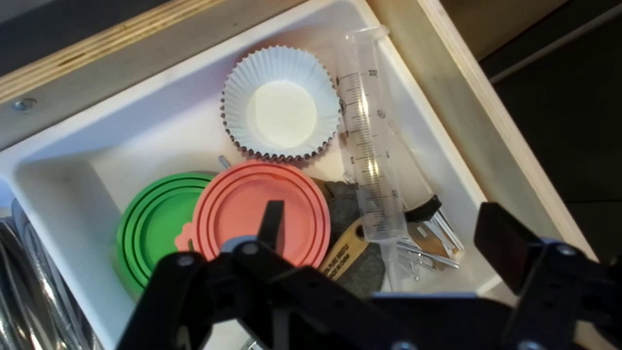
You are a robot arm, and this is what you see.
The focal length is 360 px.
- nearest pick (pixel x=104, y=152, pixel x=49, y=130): Pixel x=49, y=130.
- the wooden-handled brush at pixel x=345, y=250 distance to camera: 247 mm.
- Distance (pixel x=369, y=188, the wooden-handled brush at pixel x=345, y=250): 49 mm.
